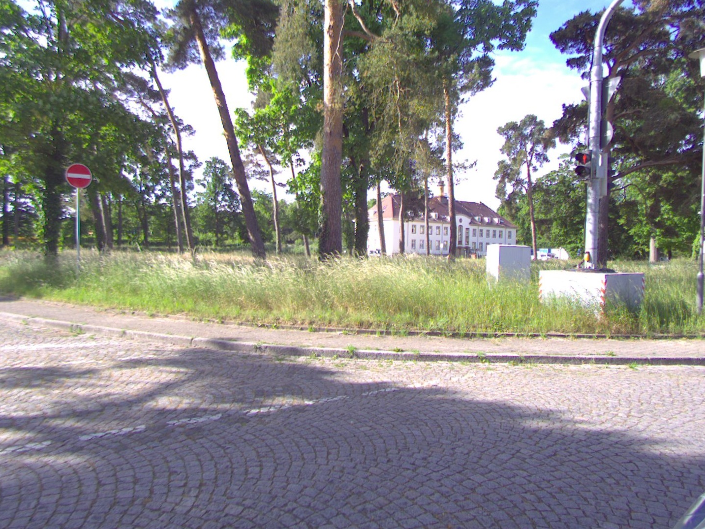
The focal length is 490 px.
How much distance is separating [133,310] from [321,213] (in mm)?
5857

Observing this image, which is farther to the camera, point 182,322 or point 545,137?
point 545,137

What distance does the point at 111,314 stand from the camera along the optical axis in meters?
9.95

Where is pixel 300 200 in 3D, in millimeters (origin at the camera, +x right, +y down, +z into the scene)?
(-2210, -2653, 20685)

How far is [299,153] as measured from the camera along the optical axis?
2271 cm

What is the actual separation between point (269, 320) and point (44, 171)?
38.1 feet

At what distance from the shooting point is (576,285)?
9329 mm

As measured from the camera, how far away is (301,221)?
73.8 ft

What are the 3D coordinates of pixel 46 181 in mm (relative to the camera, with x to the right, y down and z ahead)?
(-10241, -2686, 15744)

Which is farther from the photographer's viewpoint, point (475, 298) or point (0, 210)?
point (0, 210)

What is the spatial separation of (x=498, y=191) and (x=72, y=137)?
65.3 metres

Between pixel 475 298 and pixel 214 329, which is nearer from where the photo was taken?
pixel 214 329

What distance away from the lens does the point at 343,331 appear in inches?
342

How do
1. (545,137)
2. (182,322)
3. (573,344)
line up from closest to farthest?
1. (573,344)
2. (182,322)
3. (545,137)

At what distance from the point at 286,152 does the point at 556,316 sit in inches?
573

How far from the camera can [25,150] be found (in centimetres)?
1626

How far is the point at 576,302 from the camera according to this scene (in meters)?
9.42

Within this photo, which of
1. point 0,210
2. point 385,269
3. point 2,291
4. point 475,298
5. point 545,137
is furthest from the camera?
point 0,210

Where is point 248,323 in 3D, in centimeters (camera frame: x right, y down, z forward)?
(-197, 106, 911)

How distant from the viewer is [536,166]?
2947 inches

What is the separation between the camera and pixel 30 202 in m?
15.7

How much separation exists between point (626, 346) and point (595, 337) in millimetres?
635

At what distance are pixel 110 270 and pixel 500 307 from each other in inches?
339
